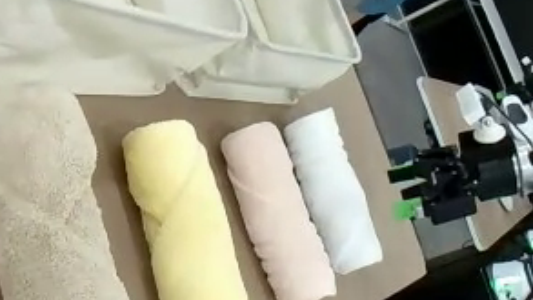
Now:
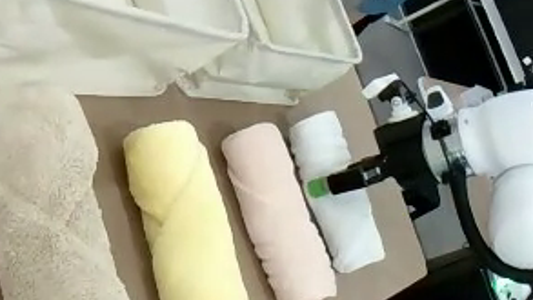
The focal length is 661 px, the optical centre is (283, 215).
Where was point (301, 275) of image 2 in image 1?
[300, 274]
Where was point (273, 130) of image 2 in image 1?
[272, 129]
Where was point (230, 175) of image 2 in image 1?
[229, 174]
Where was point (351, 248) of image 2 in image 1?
[350, 247]
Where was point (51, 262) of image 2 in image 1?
[51, 261]
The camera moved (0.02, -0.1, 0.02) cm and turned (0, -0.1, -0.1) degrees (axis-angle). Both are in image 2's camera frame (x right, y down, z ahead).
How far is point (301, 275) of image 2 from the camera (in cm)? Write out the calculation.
Same point in image 1: (300, 274)
Lens distortion: small
Without the rotation = (300, 274) rotated by (0, 0.1, 0.1) degrees = (301, 274)
Shift in y = 274 - 275 = -1 px, too small to triangulate
Depth by eye ≈ 75.1 cm
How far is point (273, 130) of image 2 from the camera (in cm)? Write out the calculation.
Same point in image 1: (272, 129)
Lens distortion: small
Without the rotation = (272, 129) rotated by (0, 0.1, 0.1) degrees = (273, 129)
Shift in y = 129 - 130 = -1 px, too small to triangulate
Depth by eye ≈ 77.0 cm
